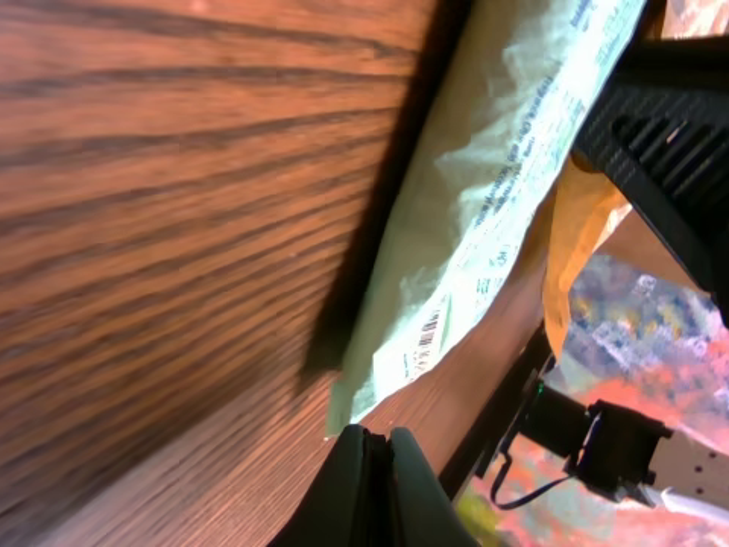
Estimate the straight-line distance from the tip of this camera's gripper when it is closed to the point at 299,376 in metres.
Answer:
0.024

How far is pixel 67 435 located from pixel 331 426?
66 mm

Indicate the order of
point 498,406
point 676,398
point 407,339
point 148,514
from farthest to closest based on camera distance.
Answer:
point 676,398
point 498,406
point 407,339
point 148,514

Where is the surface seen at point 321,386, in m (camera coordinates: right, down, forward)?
(-0.011, 0.028, 0.121)

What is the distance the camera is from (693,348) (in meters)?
1.005

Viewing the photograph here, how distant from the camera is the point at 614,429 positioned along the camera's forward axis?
46.7cm

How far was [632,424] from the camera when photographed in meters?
0.462

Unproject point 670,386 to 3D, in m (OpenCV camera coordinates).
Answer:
(0.659, 0.244, 1.038)

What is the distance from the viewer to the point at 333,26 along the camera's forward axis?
0.069m

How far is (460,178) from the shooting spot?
9.4 cm

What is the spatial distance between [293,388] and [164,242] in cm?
5.7

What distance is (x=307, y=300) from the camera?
9.7 centimetres

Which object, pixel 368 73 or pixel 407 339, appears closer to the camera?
pixel 368 73

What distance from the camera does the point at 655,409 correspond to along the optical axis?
1.060m

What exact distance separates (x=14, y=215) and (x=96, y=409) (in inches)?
1.16

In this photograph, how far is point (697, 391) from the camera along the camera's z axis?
3.322ft

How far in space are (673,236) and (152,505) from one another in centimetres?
15.2

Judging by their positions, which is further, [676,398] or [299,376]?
[676,398]

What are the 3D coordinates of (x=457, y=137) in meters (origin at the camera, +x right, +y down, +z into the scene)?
(0.018, -0.025, 0.092)

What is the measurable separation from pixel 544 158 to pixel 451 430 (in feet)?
0.931

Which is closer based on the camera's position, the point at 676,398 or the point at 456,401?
the point at 456,401

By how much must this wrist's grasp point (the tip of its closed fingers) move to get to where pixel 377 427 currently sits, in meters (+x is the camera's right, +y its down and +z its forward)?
(0.003, 0.022, 0.085)

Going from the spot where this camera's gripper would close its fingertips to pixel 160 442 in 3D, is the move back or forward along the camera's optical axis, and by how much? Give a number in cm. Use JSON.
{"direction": "back", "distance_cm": 1.7}

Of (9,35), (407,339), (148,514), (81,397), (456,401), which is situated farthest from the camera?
(456,401)

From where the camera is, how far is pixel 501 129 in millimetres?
90

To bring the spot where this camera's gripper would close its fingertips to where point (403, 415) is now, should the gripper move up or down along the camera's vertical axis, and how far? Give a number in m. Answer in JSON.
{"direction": "down", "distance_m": 0.026}

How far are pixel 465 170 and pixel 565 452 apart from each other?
468 mm
